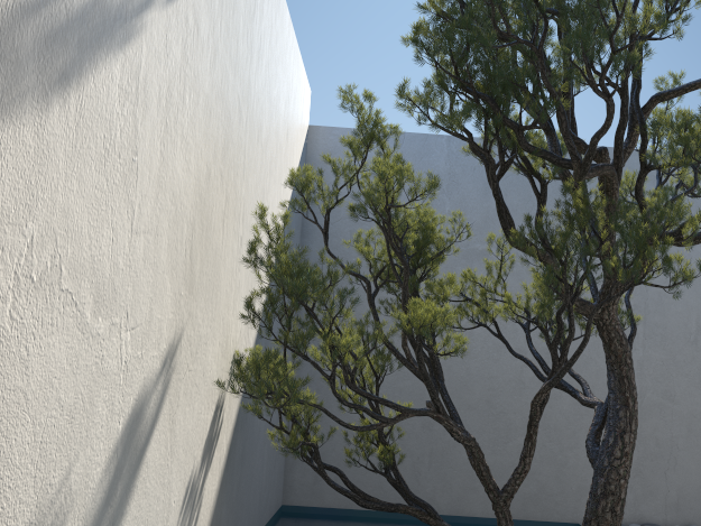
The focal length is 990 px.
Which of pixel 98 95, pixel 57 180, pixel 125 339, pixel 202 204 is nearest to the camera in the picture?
pixel 57 180

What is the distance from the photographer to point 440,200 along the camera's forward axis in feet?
23.8

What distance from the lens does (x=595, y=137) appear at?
11.0 feet

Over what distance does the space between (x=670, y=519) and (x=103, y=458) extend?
17.9 ft

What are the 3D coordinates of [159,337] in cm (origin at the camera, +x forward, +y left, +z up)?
(307, 58, -23)

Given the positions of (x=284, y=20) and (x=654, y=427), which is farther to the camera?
(x=654, y=427)

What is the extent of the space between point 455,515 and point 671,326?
6.84 ft

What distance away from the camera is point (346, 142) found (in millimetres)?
4461

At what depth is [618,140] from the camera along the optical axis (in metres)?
3.74

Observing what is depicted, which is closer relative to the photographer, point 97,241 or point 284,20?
point 97,241

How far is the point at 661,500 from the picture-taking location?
695 cm

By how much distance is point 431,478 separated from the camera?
7.03 metres

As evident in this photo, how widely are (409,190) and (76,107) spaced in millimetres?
1525

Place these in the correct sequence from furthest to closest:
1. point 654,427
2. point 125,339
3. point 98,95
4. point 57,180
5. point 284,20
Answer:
point 654,427 → point 284,20 → point 125,339 → point 98,95 → point 57,180

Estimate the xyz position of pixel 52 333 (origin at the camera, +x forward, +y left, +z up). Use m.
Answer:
(2.11, 0.62, -0.15)

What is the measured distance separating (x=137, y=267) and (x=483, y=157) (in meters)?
1.81

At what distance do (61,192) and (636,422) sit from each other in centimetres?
286

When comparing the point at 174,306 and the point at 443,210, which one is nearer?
the point at 174,306

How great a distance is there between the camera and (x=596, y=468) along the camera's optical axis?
411cm

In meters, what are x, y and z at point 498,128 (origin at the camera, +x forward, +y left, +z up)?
(3.67, -0.55, 0.49)

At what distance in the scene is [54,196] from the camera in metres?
2.10

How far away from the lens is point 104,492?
255 cm

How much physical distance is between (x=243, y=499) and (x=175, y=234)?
2.28 m
